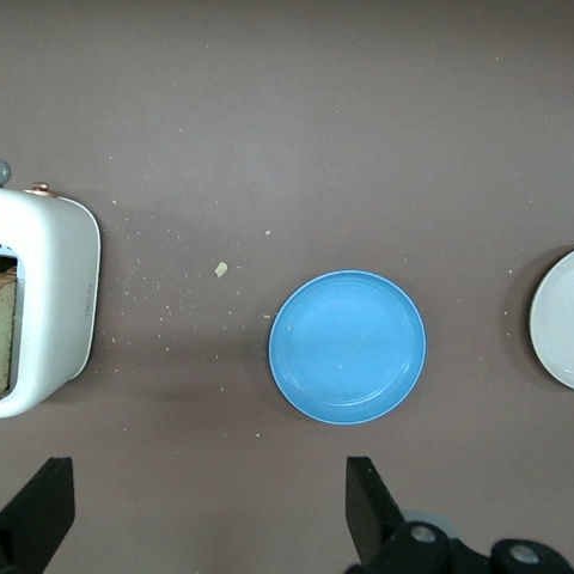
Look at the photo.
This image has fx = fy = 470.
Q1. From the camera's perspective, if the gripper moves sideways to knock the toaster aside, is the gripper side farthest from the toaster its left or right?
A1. Right

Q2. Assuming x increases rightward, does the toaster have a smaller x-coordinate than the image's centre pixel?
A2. Yes

